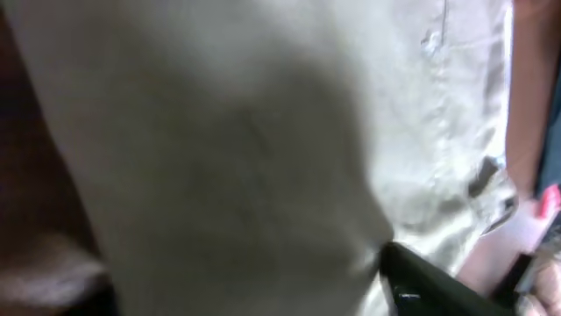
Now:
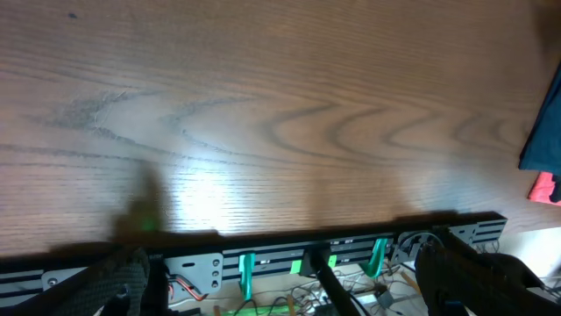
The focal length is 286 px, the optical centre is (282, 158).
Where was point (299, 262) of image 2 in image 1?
out of view
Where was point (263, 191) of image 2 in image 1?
out of view
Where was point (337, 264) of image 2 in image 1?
out of view
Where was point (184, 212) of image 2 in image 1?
out of view
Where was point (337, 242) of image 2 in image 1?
out of view
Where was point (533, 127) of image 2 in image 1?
[537, 157]
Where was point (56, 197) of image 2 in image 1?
out of view
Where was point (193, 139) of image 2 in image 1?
out of view
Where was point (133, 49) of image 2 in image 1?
out of view
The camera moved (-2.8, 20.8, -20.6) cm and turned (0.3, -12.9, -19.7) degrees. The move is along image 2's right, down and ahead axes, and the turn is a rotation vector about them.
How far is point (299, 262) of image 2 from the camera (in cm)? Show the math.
Same point in image 1: out of view, so can't triangulate
Depth by eye ≈ 43.6 cm
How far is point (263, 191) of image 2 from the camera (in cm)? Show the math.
Same point in image 1: out of view, so can't triangulate
Depth by eye ≈ 39.3 cm
